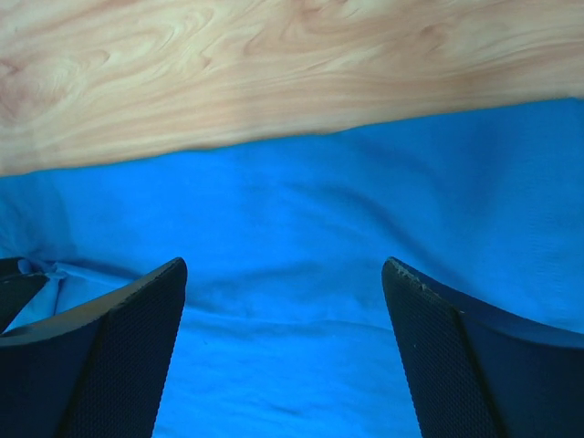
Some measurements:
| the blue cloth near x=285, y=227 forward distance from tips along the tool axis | 6.1 cm |
